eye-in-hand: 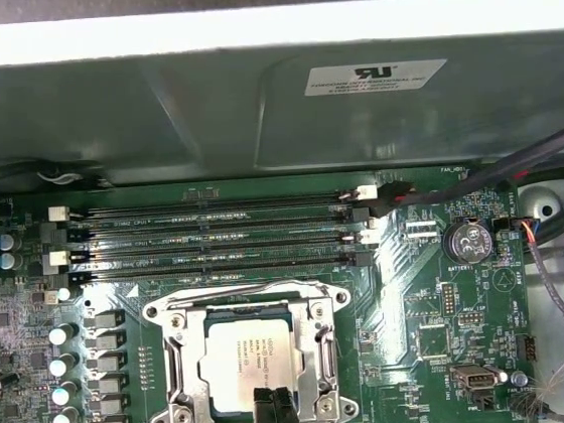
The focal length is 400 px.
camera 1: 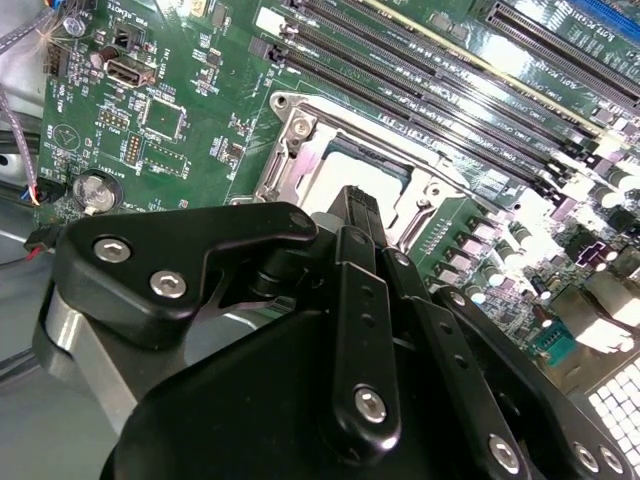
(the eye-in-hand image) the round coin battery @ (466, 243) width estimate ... 2.3 cm.
